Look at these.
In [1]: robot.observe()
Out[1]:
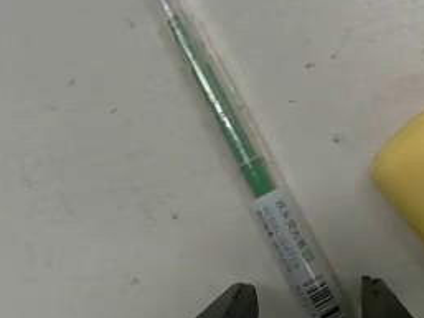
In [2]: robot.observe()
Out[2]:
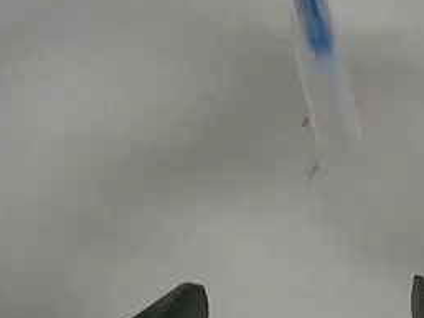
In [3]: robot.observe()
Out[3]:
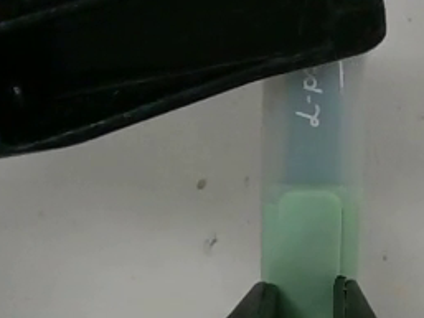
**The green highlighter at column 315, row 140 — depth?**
14.2 cm

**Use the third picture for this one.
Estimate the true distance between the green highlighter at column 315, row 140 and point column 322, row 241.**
2.2 cm

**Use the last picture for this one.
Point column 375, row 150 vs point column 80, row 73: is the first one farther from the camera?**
yes

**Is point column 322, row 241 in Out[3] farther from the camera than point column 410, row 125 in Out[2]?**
no

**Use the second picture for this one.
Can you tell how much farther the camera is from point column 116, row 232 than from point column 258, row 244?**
7.7 cm

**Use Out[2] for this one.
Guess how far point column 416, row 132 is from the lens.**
29.1 cm

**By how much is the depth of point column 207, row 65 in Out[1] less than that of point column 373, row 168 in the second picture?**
14.8 cm

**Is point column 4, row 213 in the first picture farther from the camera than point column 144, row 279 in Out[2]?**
no

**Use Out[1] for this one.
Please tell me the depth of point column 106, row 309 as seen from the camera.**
17.3 cm

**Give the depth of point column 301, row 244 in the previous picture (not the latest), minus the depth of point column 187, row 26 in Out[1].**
16.5 cm

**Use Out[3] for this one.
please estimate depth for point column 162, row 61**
13.6 cm

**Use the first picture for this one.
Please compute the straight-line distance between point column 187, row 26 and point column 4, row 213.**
7.1 cm

